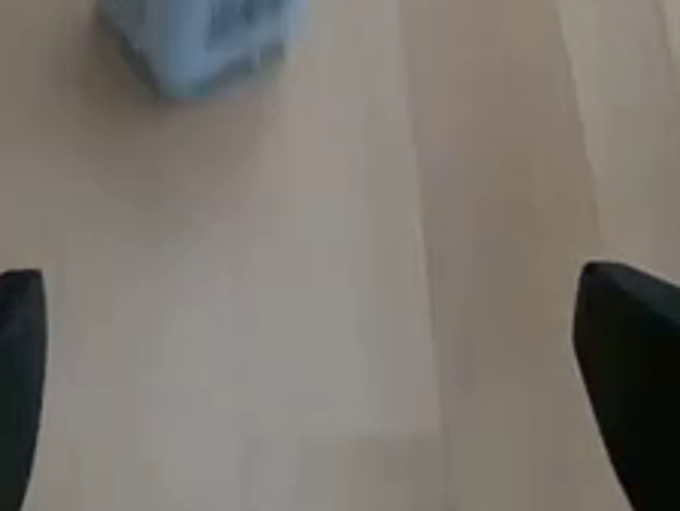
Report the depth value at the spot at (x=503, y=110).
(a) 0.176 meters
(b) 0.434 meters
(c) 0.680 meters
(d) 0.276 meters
(d) 0.276 meters
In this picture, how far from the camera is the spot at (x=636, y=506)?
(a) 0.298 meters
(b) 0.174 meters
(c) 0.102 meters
(c) 0.102 meters
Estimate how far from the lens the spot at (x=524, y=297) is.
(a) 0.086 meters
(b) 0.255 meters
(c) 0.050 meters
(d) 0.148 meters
(b) 0.255 meters
